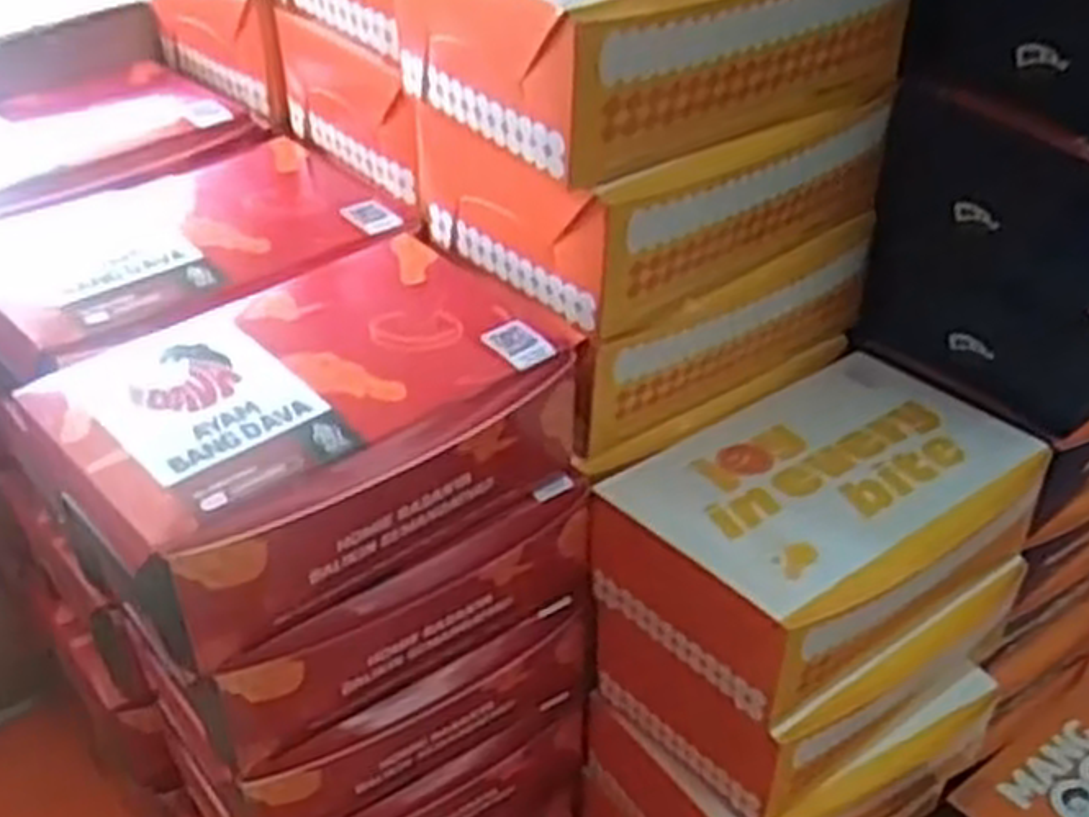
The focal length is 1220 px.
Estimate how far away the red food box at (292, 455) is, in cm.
46.2
